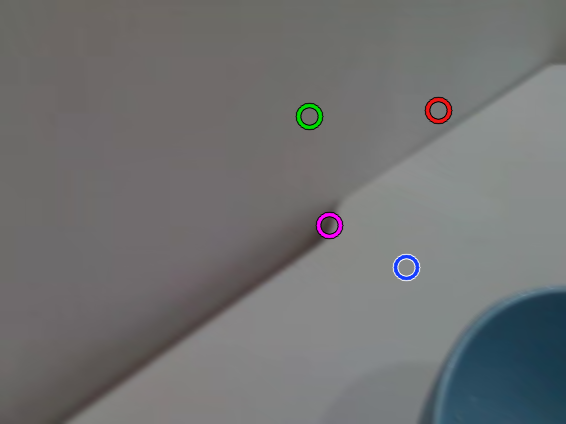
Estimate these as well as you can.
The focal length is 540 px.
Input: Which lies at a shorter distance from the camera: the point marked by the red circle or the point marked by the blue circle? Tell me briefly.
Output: The point marked by the blue circle, it seems.
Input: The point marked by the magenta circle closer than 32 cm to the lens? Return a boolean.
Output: false
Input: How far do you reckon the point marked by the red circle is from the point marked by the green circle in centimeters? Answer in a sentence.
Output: It comes to 18.1 cm.
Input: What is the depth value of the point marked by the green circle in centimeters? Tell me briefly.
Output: 36.7 cm.
